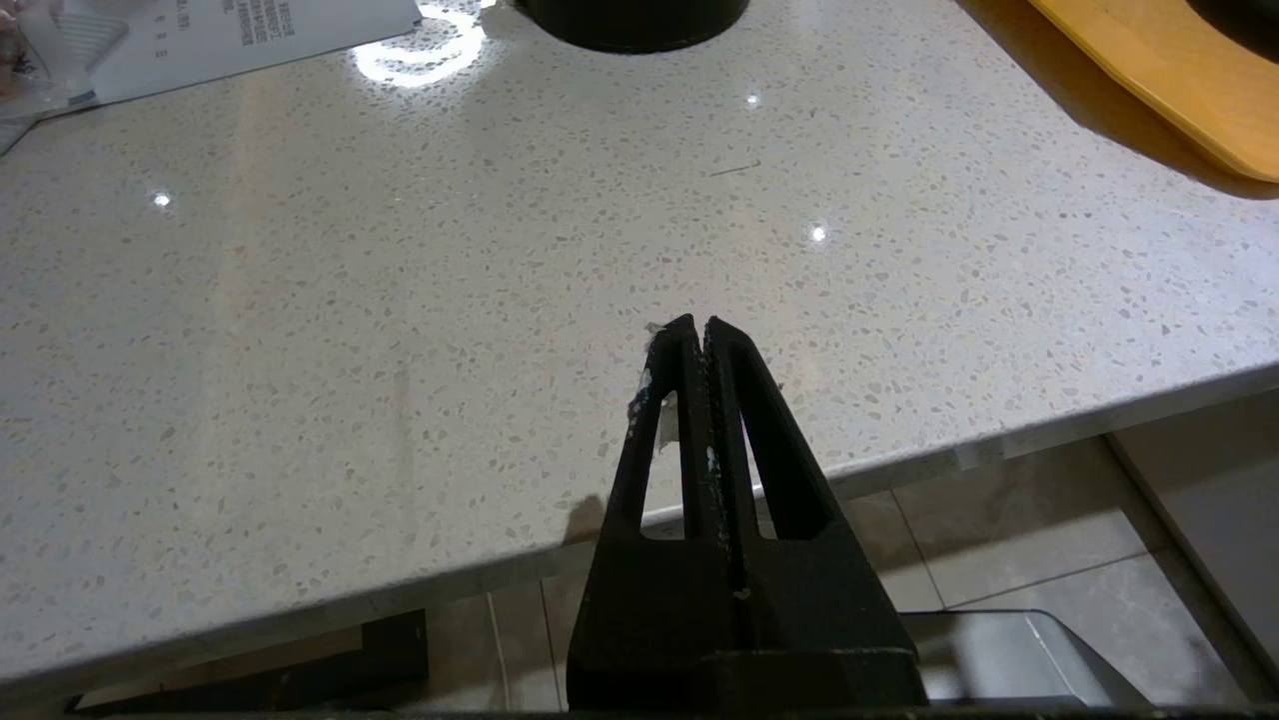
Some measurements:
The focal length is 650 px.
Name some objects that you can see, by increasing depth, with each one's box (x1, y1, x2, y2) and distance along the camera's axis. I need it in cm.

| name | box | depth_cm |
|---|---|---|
| yellow tray | [1030, 0, 1279, 183] | 31.7 |
| black metal part | [67, 610, 428, 717] | 84.6 |

